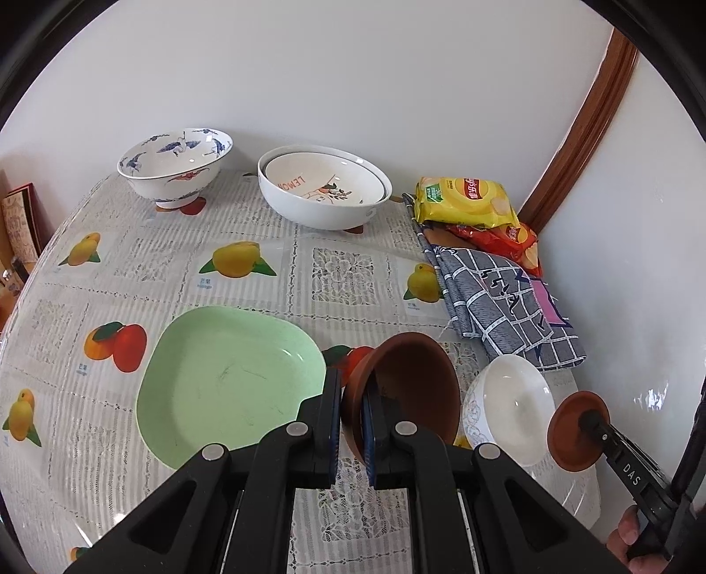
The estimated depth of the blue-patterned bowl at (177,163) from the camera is 13.4 inches.
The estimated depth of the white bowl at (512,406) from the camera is 10.1 inches.
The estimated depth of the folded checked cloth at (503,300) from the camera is 13.8 inches.
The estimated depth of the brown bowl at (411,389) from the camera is 5.2 inches.
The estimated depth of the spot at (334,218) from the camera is 12.6 inches.
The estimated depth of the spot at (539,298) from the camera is 14.6 inches.
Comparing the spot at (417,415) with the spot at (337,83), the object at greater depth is the spot at (337,83).
